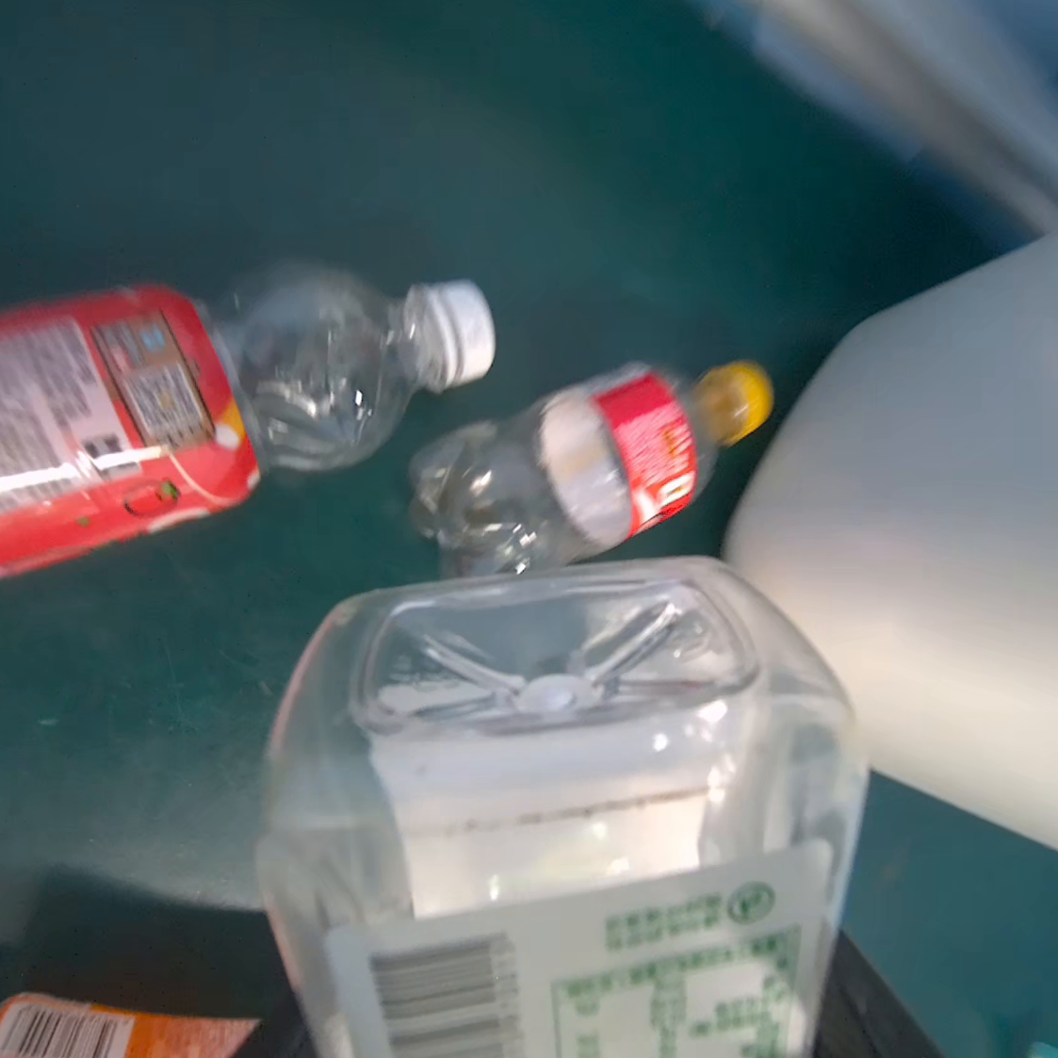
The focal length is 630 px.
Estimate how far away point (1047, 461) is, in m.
0.180
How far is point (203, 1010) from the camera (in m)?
0.230
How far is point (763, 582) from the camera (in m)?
0.279
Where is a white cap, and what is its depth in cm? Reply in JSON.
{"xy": [449, 307], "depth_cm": 21.8}
